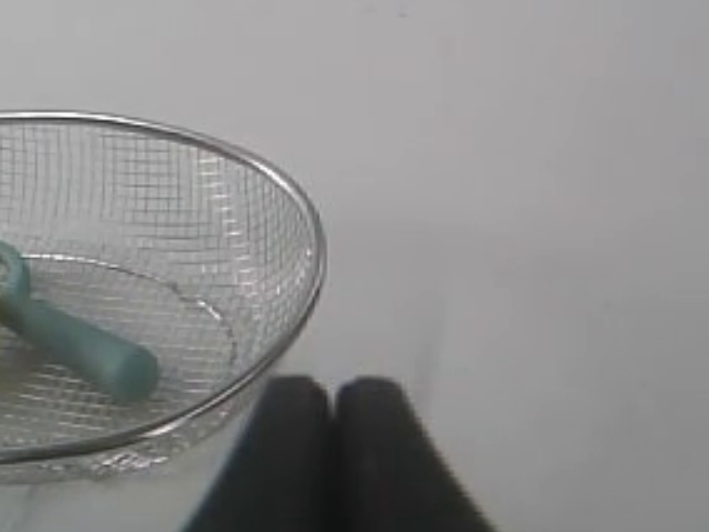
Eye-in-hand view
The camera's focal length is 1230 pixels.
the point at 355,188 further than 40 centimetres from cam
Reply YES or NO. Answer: YES
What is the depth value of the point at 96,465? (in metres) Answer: 0.514 metres
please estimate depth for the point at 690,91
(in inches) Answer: 27.9 inches
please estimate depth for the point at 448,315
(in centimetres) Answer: 58.4 centimetres
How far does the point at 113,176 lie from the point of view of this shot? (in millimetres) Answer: 620 millimetres
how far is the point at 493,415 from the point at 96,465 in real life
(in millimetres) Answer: 167 millimetres
